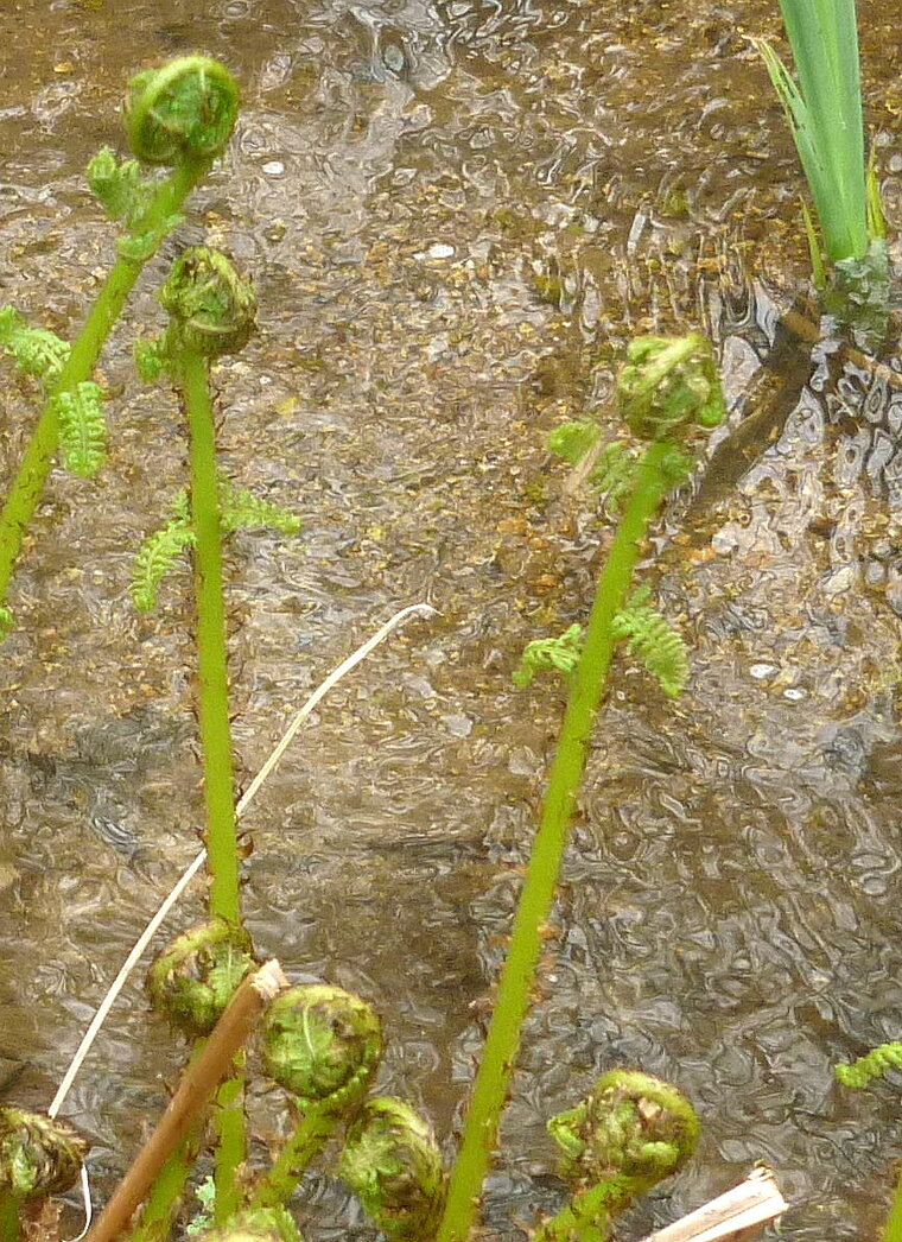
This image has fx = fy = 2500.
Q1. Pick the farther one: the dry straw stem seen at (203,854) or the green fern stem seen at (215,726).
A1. dry straw stem

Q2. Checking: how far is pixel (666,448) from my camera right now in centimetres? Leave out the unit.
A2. 66.2

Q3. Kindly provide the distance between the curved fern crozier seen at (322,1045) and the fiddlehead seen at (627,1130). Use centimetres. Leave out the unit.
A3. 8.6

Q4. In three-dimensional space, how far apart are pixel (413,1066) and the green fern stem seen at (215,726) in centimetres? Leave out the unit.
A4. 36.3

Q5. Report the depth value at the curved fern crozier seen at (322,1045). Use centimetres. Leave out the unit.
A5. 67.6

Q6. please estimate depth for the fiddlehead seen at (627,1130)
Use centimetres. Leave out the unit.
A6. 67.8

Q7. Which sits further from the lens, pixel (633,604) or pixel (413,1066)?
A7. pixel (413,1066)

